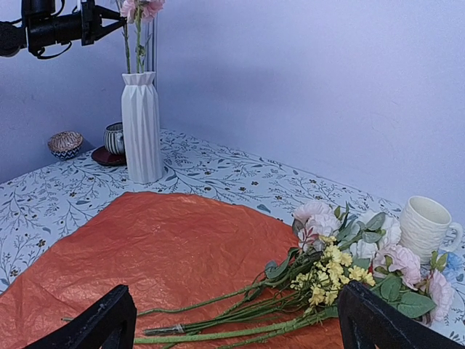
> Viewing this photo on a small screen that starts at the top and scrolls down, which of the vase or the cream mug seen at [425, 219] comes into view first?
The vase
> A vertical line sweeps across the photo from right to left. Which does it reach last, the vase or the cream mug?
The vase
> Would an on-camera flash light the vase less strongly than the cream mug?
Yes
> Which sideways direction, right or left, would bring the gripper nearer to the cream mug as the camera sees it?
Right
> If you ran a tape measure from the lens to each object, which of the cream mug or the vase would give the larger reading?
The vase
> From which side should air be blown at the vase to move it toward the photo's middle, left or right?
Left
